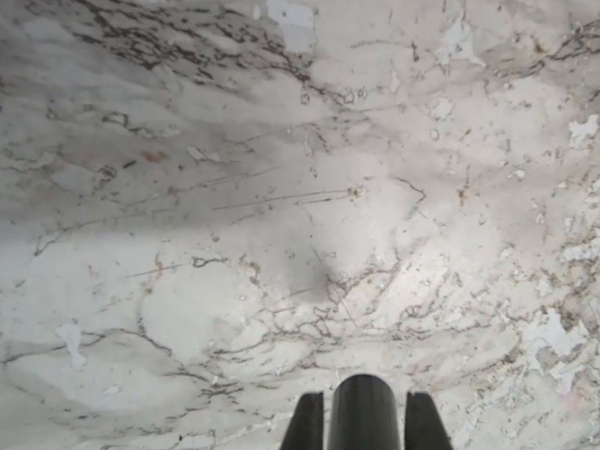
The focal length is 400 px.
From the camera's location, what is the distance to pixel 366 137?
0.14 meters

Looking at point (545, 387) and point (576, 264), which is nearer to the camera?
point (576, 264)

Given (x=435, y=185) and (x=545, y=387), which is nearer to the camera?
(x=435, y=185)

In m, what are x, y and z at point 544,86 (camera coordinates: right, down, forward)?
(0.096, -0.051, 0.139)

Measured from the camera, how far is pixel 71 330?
14.6cm

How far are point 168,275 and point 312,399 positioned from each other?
75mm

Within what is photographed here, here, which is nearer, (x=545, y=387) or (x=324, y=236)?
(x=324, y=236)

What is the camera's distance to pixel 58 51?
4.63 inches

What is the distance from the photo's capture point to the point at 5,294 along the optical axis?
0.455 ft

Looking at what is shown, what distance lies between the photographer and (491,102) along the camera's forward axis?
0.455ft

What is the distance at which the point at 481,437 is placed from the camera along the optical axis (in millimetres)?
195

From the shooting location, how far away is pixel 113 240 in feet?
0.45

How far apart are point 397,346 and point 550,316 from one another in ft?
0.25

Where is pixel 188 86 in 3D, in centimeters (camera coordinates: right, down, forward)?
(-3.3, -4.0, 12.5)

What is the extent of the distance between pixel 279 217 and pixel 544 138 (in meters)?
0.11

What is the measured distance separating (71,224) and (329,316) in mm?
91

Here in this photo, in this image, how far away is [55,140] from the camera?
0.12m

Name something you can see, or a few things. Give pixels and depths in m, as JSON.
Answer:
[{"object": "black cap", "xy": [360, 437], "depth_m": 0.079}]
